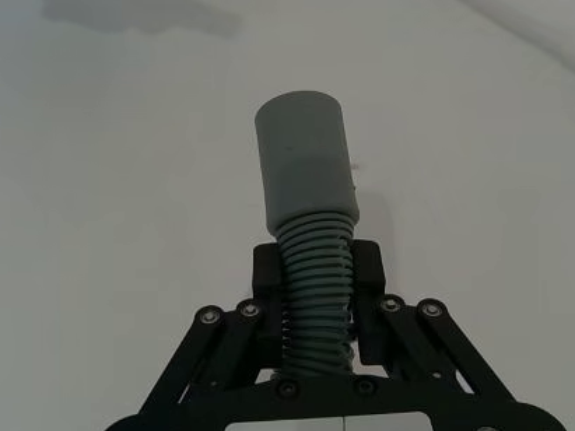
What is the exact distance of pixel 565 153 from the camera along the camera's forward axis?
0.325 meters

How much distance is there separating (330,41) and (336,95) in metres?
0.054

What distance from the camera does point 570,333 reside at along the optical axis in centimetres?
25.3

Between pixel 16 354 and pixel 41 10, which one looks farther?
pixel 41 10

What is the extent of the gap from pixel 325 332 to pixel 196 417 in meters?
0.056

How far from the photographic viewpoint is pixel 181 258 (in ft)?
0.960

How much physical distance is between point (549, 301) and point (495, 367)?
4.6 cm

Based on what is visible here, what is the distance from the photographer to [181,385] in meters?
0.134

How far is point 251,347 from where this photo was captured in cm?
15.0

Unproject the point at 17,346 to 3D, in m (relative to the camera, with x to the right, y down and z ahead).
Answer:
(-0.129, 0.062, 0.263)

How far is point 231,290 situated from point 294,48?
194 mm

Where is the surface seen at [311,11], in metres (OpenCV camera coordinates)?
(0.018, -0.153, 0.410)

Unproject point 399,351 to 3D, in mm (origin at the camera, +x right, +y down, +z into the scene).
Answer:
(29, 36, 145)

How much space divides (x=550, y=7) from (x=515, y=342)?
29.5 centimetres

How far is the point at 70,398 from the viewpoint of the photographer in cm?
24.8

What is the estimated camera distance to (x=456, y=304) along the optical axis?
0.268 m

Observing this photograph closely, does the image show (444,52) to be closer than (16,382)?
No

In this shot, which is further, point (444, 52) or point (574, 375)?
point (444, 52)

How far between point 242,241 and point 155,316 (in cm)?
6.0

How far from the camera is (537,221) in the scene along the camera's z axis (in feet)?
0.967

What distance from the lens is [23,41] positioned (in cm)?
36.0

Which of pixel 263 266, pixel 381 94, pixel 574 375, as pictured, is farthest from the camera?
pixel 381 94

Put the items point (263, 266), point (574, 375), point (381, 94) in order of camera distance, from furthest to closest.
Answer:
point (381, 94) → point (574, 375) → point (263, 266)
